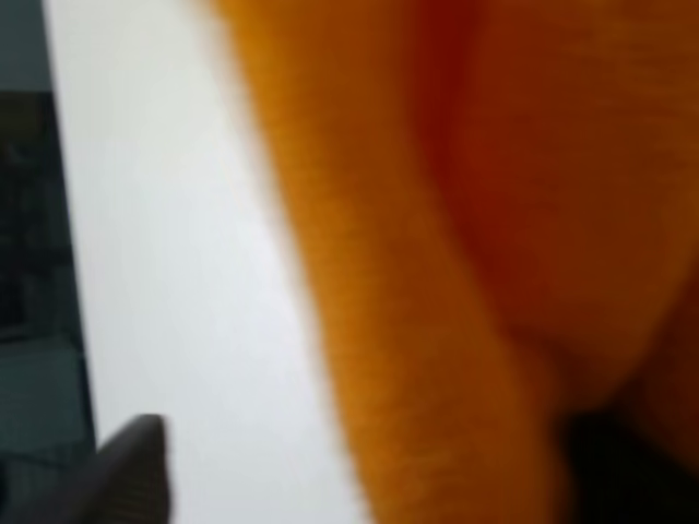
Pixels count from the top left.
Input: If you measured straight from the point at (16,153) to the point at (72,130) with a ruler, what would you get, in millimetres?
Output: 2577
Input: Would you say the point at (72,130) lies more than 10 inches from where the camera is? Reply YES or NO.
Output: YES.
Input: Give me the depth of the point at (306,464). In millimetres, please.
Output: 286
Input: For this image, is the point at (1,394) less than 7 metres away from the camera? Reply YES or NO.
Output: YES.
